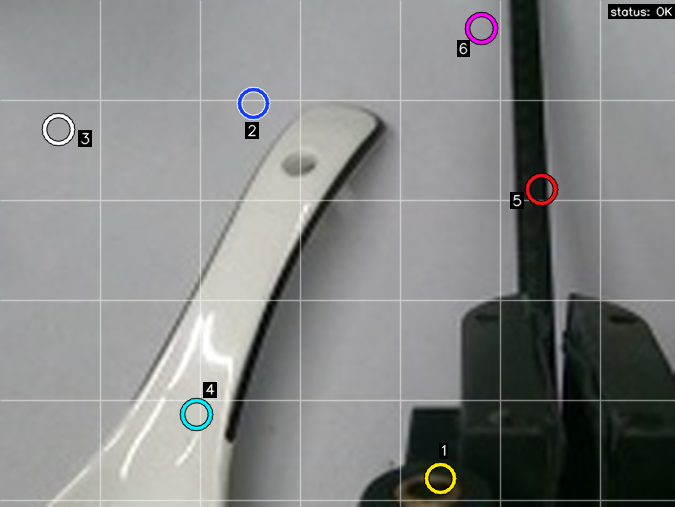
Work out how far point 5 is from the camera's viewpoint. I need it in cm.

The z-distance from the camera to point 5 is 14.4cm.

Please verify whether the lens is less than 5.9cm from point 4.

No.

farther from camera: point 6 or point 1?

Of point 6 and point 1, the one sitting further away is point 6.

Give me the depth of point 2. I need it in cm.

The scene depth at point 2 is 17.4cm.

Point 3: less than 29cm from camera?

Yes.

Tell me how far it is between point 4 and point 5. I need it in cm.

Measured point to point, point 4 and point 5 are 7.0cm apart.

